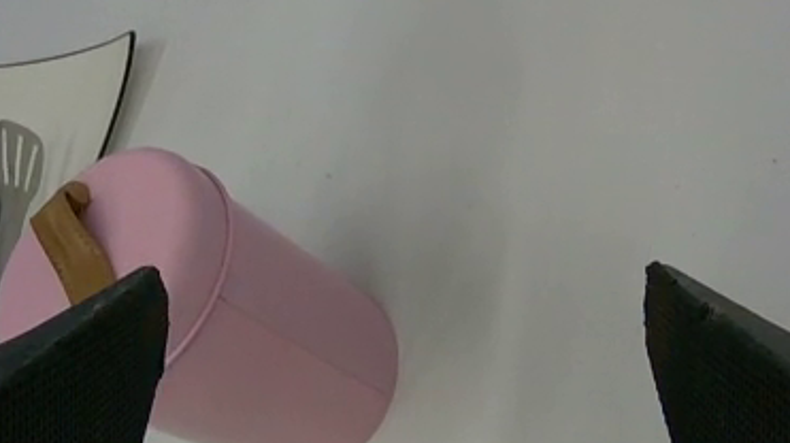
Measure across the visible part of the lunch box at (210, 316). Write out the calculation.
Real size ≈ 18.5 cm
Endpoints: (34, 217), (385, 415)
Apparent size = √((385 - 34)² + (415 - 217)²) = 403 px
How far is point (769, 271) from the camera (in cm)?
35.5
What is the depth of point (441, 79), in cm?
50.5
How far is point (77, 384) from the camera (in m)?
0.109
